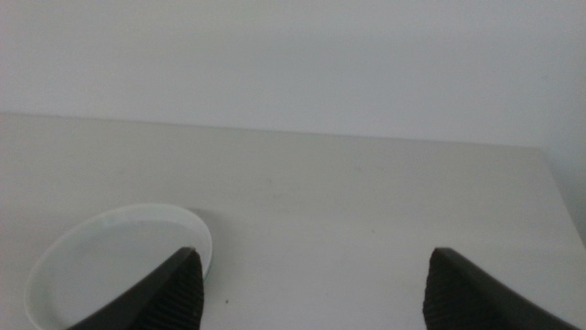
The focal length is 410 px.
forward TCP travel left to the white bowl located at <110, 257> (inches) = 12.0
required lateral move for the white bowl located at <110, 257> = left
